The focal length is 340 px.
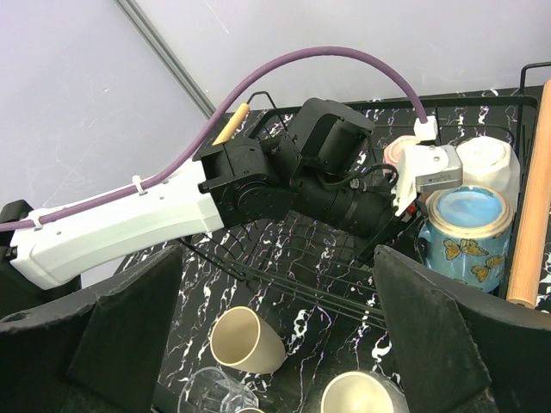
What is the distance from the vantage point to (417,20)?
0.580m

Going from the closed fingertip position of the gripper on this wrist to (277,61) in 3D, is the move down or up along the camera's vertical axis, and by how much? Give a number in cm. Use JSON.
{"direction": "up", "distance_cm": 13.7}

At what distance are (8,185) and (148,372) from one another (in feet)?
2.539

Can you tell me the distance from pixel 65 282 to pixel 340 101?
27.56 inches

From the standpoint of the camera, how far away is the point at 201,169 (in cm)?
31.4

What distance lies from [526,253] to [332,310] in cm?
30.3

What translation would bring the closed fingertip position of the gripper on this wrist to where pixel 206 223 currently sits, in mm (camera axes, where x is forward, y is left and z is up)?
(164, 66, 7)

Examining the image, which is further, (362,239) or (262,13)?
(262,13)

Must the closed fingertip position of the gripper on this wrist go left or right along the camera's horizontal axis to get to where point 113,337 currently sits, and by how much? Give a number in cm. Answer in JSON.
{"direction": "left", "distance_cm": 4.2}

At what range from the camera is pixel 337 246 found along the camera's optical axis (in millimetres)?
584

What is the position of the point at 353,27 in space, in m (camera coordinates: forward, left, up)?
(0.642, -0.143, 0.350)

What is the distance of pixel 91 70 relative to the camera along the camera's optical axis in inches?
30.69

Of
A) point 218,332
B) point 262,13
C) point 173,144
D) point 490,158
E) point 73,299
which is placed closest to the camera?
point 73,299

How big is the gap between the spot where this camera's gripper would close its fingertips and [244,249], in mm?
539

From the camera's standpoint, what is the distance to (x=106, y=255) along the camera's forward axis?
31.1cm

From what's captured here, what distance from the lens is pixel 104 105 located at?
2.669 feet

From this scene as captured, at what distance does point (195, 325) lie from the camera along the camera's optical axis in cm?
62.6

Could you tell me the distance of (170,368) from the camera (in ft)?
1.956

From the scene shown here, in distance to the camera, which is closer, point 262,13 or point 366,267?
point 366,267

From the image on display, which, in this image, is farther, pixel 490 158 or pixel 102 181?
pixel 102 181

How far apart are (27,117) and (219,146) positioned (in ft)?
1.977

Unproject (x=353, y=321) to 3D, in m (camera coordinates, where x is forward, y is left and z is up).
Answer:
(0.497, -0.110, -0.164)

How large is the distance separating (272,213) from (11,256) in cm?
22.6

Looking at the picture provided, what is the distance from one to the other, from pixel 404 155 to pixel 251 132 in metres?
0.624

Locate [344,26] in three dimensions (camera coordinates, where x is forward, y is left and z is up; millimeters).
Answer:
(646, -127, 356)

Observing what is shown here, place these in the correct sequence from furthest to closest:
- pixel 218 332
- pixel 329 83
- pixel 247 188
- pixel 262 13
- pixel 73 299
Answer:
pixel 329 83, pixel 262 13, pixel 218 332, pixel 247 188, pixel 73 299

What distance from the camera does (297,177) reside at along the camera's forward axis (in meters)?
0.322
